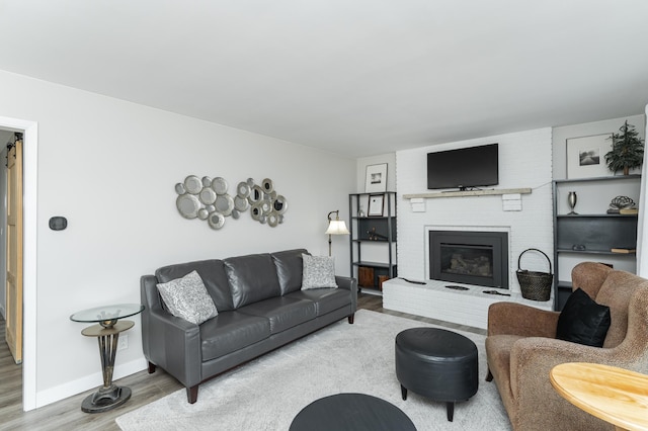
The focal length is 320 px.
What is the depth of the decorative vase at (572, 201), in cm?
385.5
